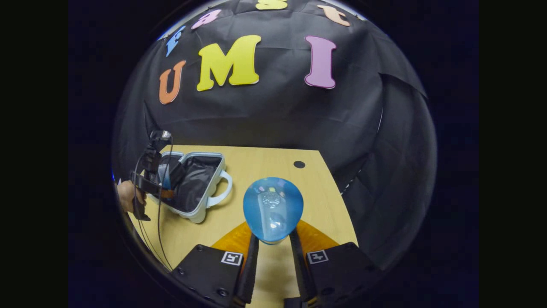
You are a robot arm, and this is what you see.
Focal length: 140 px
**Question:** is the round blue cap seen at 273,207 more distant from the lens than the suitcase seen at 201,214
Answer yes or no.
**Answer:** no

